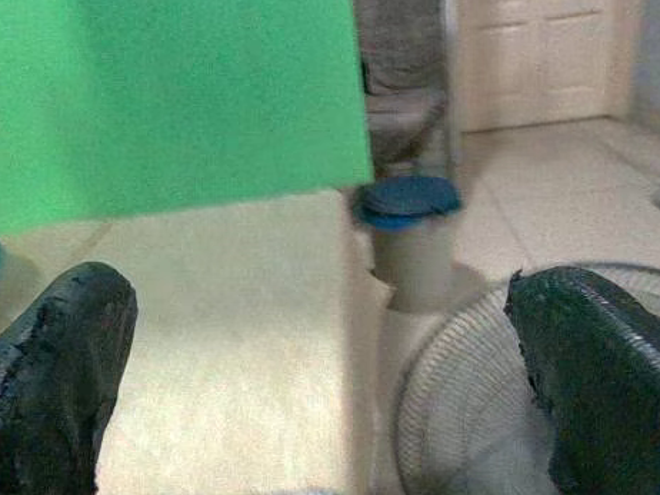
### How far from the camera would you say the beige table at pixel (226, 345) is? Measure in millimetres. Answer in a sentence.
Relative to the camera, the beige table at pixel (226, 345) sits at a depth of 353 mm.

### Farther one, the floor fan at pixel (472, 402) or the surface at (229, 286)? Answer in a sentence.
Measured from the camera, the farther of the floor fan at pixel (472, 402) and the surface at (229, 286) is the floor fan at pixel (472, 402).

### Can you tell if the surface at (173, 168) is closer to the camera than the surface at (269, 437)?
No

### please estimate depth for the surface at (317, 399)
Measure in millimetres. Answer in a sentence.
The camera's distance to the surface at (317, 399) comes out to 300 mm.

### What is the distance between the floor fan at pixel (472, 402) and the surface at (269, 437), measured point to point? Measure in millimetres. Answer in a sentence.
The straight-line distance between the floor fan at pixel (472, 402) and the surface at (269, 437) is 547 mm.

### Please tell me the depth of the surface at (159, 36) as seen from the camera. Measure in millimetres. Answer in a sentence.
From the look of it, the surface at (159, 36) is 510 mm from the camera.

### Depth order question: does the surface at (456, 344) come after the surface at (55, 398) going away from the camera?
Yes

